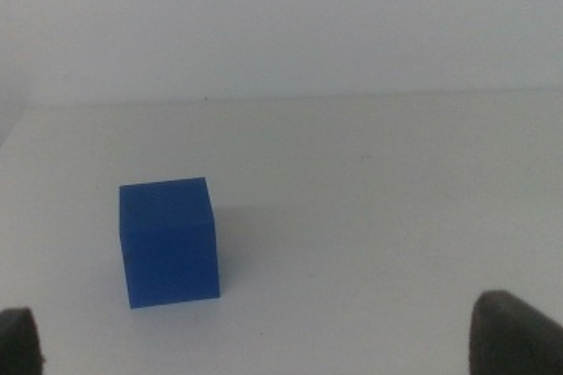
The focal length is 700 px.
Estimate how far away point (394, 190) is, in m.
0.486
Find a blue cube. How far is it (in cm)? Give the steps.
Position in the image: (168, 241)
Opposite edges: (162, 182), (175, 302)
Size in pixels = √((175 − 162)² + (302 − 182)²) = 121 px
Real size ≈ 6.7 cm
Distance from the camera = focal length × real size ÷ size in pixels = 700 × 6.7 ÷ 121 = 38.8 cm
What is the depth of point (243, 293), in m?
0.393
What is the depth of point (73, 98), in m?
0.646
